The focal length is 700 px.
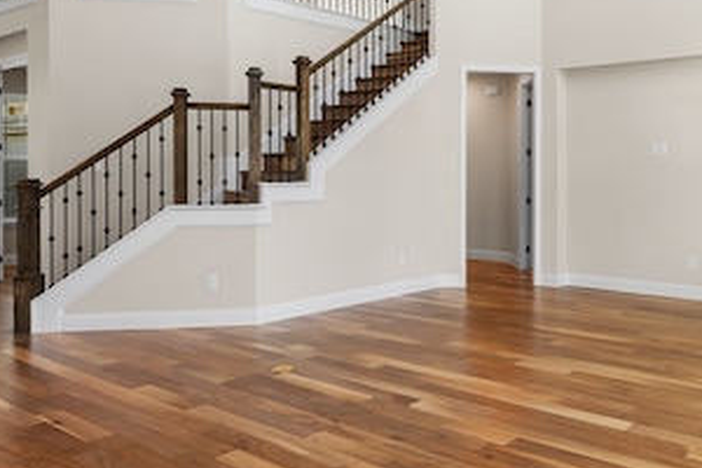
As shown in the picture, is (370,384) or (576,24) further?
(576,24)

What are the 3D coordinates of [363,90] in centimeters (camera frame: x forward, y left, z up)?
(721, -16, 148)

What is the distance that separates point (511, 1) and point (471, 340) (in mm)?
3701

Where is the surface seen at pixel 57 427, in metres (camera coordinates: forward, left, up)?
(3.58, 1.25, -0.84)

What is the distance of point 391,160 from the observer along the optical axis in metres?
6.51

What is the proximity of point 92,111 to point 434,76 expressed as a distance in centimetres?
313

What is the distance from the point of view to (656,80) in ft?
19.6

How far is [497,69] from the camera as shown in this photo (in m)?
6.78

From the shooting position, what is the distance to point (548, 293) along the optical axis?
21.2 ft

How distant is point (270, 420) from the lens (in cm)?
346

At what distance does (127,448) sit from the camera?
3.23 metres

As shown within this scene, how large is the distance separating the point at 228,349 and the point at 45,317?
1609 millimetres

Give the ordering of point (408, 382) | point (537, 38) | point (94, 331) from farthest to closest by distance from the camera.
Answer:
point (537, 38) → point (94, 331) → point (408, 382)

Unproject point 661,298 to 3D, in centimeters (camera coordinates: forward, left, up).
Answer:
(599, -279, -59)

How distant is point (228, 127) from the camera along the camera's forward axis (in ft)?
23.5

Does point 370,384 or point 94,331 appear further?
point 94,331

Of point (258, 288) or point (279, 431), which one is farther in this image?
point (258, 288)

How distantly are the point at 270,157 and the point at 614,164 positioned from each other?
127 inches

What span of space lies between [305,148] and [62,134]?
2.42m

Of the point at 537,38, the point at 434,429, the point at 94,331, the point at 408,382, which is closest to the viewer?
the point at 434,429

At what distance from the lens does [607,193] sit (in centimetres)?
645

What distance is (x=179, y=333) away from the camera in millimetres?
5411

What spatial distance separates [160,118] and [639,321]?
3935mm
